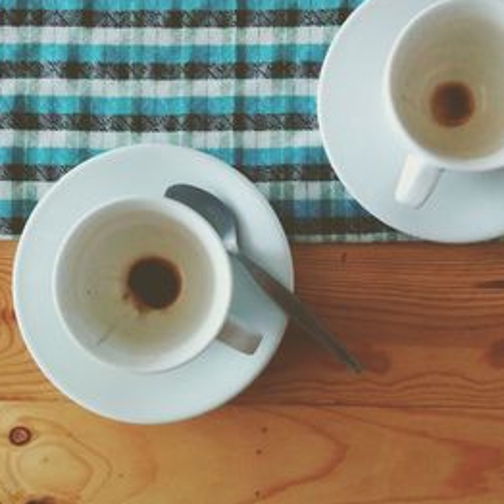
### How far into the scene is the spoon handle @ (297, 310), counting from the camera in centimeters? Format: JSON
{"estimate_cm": 88.1}

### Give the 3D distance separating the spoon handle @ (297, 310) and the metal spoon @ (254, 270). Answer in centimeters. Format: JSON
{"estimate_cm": 3.1}

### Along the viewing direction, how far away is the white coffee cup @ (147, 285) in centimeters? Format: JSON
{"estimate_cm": 88.8}

